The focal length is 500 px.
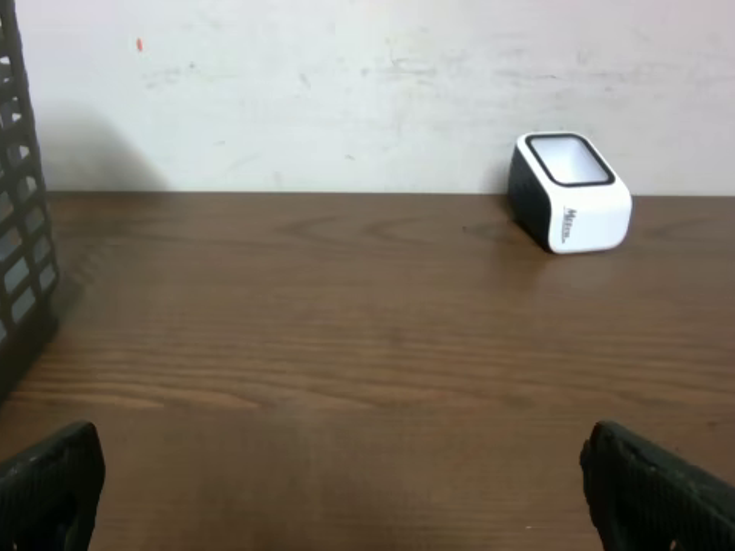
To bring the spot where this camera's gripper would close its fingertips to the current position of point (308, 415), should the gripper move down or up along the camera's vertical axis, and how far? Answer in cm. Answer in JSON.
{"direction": "down", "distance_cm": 5.4}

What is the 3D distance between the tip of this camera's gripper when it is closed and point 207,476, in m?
0.208

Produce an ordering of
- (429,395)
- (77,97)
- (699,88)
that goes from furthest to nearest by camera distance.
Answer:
(699,88) → (77,97) → (429,395)

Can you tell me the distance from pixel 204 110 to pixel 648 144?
0.516m

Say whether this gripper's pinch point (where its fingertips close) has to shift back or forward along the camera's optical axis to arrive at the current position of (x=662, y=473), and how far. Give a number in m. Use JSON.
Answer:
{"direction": "back", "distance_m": 0.021}

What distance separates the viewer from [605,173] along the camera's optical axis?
1.638 feet

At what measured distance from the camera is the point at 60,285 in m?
0.412

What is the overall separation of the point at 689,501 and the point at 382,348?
0.997 feet

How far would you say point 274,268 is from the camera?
17.84 inches

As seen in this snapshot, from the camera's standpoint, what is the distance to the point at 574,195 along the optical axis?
478 mm

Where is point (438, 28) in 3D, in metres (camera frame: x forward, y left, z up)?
(0.513, -0.072, 0.253)

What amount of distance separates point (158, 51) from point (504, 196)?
16.75 inches

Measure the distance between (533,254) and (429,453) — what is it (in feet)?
0.899

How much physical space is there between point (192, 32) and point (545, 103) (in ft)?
1.271

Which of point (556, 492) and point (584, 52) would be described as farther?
point (584, 52)

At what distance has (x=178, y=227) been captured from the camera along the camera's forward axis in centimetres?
51.0

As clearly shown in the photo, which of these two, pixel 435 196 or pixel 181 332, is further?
pixel 435 196

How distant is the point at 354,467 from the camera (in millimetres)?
283

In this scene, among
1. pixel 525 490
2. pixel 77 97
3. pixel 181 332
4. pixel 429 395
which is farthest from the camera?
pixel 77 97

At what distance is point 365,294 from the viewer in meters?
0.426

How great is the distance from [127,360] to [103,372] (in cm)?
1.8

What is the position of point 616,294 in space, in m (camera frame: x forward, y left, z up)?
(0.449, -0.218, -0.017)

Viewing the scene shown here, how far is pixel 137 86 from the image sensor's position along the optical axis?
0.520 meters

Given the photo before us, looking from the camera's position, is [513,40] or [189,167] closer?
[513,40]

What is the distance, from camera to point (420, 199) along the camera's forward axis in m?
0.599

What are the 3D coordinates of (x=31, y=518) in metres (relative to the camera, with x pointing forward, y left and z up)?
(0.074, 0.053, -0.038)

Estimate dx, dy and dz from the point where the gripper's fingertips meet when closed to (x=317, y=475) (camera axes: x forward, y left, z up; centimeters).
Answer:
(18.1, 2.2, -7.8)
